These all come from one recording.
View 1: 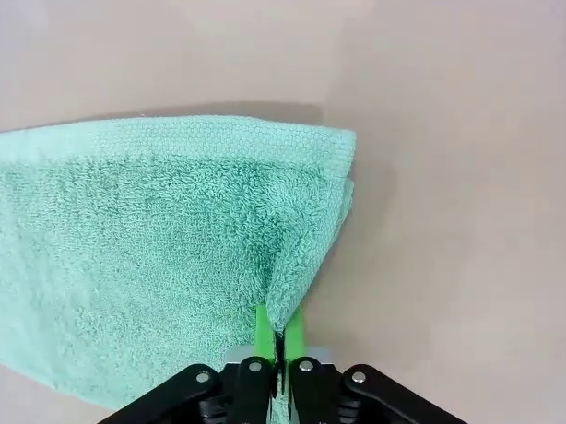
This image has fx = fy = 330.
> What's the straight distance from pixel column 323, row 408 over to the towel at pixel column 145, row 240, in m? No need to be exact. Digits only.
0.10
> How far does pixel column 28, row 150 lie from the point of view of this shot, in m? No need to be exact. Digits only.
0.14
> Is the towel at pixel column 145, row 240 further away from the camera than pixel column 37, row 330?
no
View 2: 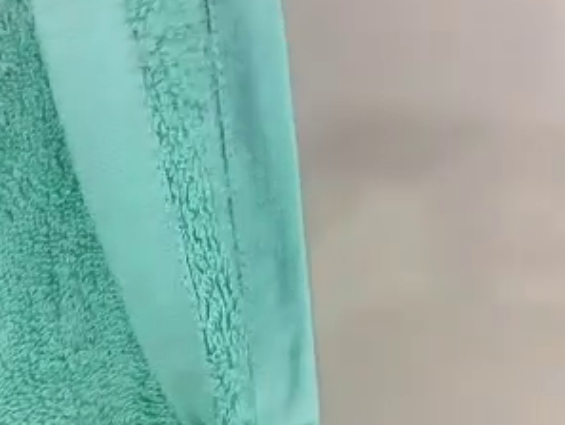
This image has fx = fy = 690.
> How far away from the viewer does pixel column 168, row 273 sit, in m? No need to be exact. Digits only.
0.14
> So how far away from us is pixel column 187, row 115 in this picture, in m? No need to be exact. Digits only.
0.14
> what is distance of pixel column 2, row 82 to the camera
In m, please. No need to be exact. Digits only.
0.15
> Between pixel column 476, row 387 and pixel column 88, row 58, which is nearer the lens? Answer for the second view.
pixel column 88, row 58
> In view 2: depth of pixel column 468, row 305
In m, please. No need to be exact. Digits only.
0.21
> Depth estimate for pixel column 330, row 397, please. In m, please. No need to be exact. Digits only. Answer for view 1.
0.08
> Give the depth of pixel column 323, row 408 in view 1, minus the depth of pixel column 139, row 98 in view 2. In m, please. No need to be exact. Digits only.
-0.06
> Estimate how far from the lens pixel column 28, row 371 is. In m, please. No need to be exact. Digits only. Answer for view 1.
0.18
